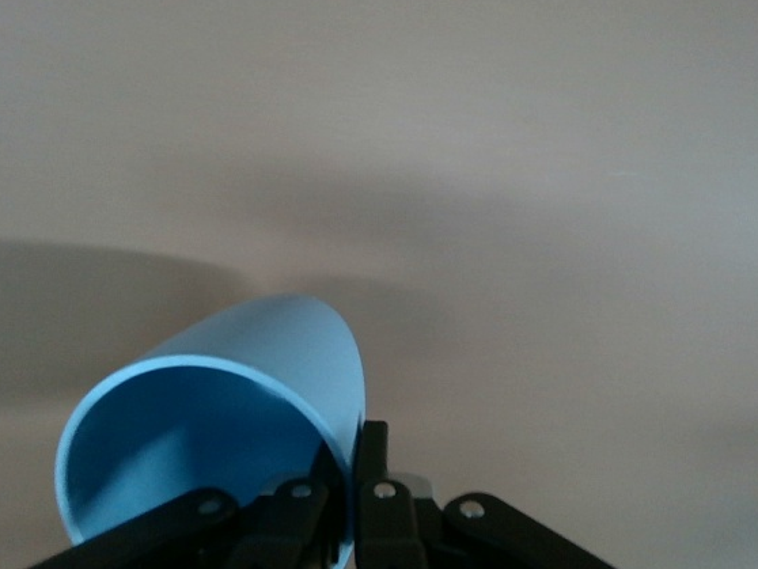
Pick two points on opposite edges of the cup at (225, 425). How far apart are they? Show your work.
Actual size ≈ 6.8 cm
Edges: (80, 404), (356, 445)
Size in pixels = √((356 - 80)² + (445 - 404)²) = 279 px
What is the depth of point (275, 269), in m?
0.273
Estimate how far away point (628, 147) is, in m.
0.336
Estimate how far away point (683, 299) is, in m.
0.396
